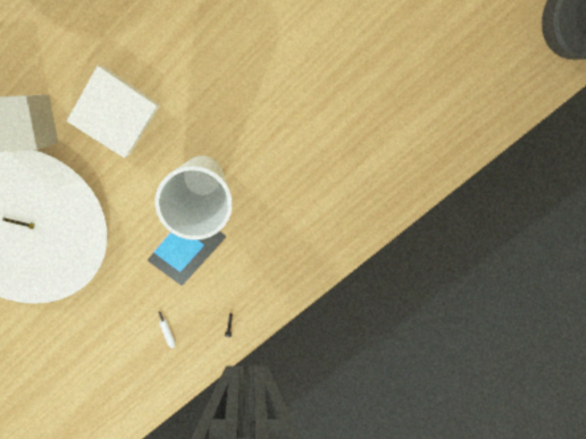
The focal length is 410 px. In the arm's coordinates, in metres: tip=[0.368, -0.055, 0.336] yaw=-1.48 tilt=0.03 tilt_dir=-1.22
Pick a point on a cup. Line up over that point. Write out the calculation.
Cup: pixel (195, 199)
Going straight down, the gripper lands at: (236, 137)
Offset right in the image ≈ -0.046 m
Offset up in the image ≈ -0.064 m
Image right, in the arm's axes = (cos(yaw), sin(yaw)) = (cos(-1.48), sin(-1.48)) = (0.091, -0.996)
Image up, in the arm's axes = (-sin(yaw), cos(yaw)) = (0.996, 0.091)
Move = offset right · image right + offset up · image up = -0.046 · (0.091, -0.996) + (-0.064) · (0.996, 0.091) = (-0.068, 0.040) m
Goal = tip + move = (0.368, -0.055) + (-0.068, 0.040) = (0.300, -0.015) m
Distance to move = √((-0.068)² + 0.040²) = 0.079 m
Lined up before the move (within 0.02 m)? 0.079 ≥ 0.02, so no
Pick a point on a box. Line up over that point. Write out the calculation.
Box: pixel (113, 111)
Going straight down, the gripper lands at: (236, 137)
Offset right in the image ≈ -0.125 m
Offset up in the image ≈ 0.030 m
Image right, in the arm's axes = (cos(yaw), sin(yaw)) = (cos(-1.48), sin(-1.48)) = (0.091, -0.996)
Image up, in the arm's axes = (-sin(yaw), cos(yaw)) = (0.996, 0.091)
Move = offset right · image right + offset up · image up = -0.125 · (0.091, -0.996) + 0.030 · (0.996, 0.091) = (0.019, 0.127) m
Goal = tip + move = (0.368, -0.055) + (0.019, 0.127) = (0.387, 0.072) m
Distance to move = √(0.019² + 0.127²) = 0.128 m
Lined up before the move (within 0.02 m)? 0.128 ≥ 0.02, so no
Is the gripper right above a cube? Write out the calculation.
Cube: pixel (15, 122)
Going straight down, the gripper lands at: (236, 137)
Offset right in the image ≈ -0.211 m
Offset up in the image ≈ 0.023 m
Image right, in the arm's axes = (cos(yaw), sin(yaw)) = (cos(-1.48), sin(-1.48)) = (0.091, -0.996)
Image up, in the arm's axes = (-sin(yaw), cos(yaw)) = (0.996, 0.091)
Move = offset right · image right + offset up · image up = -0.211 · (0.091, -0.996) + 0.023 · (0.996, 0.091) = (0.004, 0.212) m
Goal = tip + move = (0.368, -0.055) + (0.004, 0.212) = (0.372, 0.157) m
Distance to move = √(0.004² + 0.212²) = 0.212 m
Lined up (within 0.02 m)? 0.212 ≥ 0.02, so no
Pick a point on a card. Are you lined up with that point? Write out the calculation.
Card: pixel (184, 255)
Going straight down, the gripper lands at: (236, 137)
Offset right in the image ≈ -0.064 m
Offset up in the image ≈ -0.140 m
Image right, in the arm's axes = (cos(yaw), sin(yaw)) = (cos(-1.48), sin(-1.48)) = (0.091, -0.996)
Image up, in the arm's axes = (-sin(yaw), cos(yaw)) = (0.996, 0.091)
Move = offset right · image right + offset up · image up = -0.064 · (0.091, -0.996) + (-0.140) · (0.996, 0.091) = (-0.145, 0.051) m
Goal = tip + move = (0.368, -0.055) + (-0.145, 0.051) = (0.223, -0.004) m
Distance to move = √((-0.145)² + 0.051²) = 0.154 m
Lined up (within 0.02 m)? 0.154 ≥ 0.02, so no
